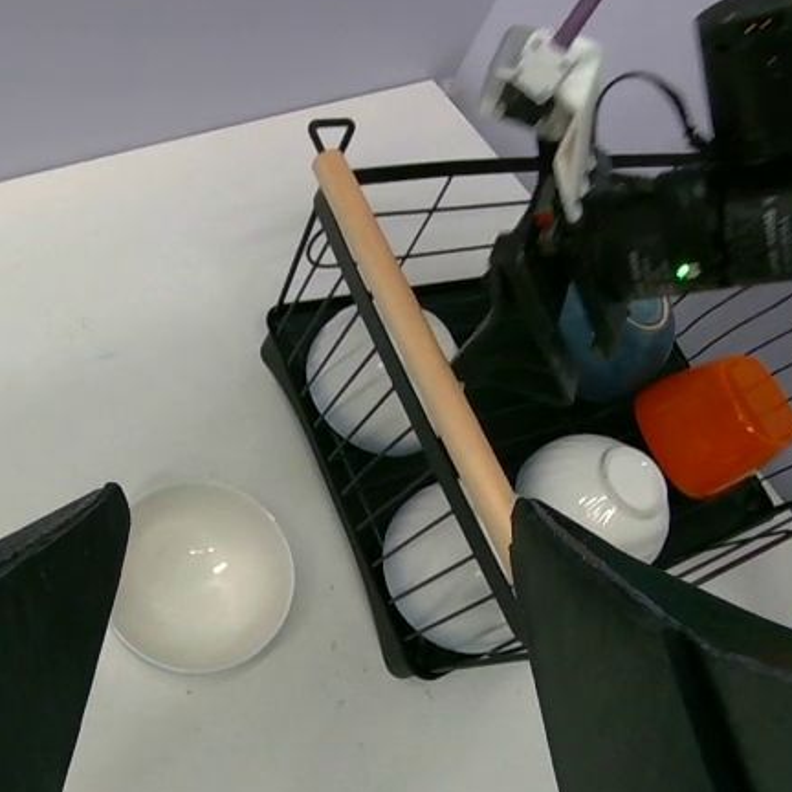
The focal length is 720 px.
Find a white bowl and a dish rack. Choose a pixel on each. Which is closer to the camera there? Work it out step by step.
White bowl: at (208, 580), depth ≈ 46.8 cm
Dish rack: at (785, 336), depth ≈ 65.9 cm
Compare the depths: 46.8 < 65.9
Closer: white bowl
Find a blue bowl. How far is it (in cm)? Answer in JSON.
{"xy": [611, 378], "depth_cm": 60.3}
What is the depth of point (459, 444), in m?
0.34
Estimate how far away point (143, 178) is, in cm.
62.5
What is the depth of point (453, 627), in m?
0.45
